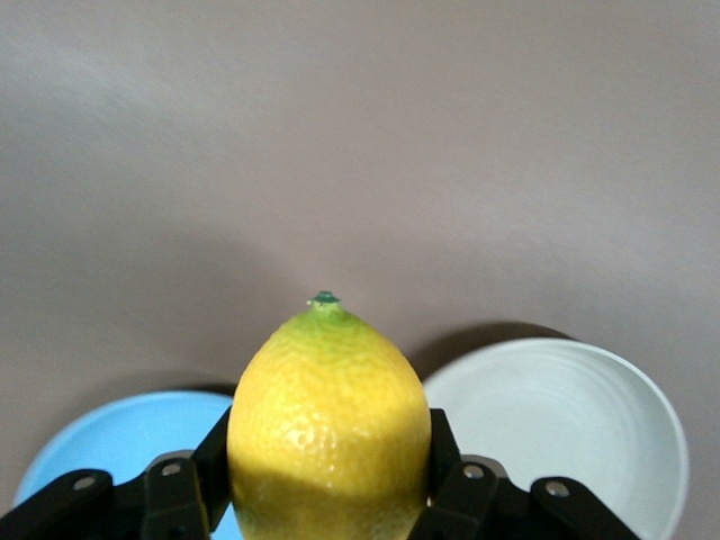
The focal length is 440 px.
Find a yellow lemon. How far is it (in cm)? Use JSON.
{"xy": [331, 415], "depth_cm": 11.0}
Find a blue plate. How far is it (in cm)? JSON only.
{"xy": [101, 449], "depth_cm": 25.6}
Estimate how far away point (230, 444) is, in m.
0.123
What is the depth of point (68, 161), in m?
0.235
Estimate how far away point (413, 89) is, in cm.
23.8
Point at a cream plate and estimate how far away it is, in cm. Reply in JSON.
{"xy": [561, 423], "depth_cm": 27.1}
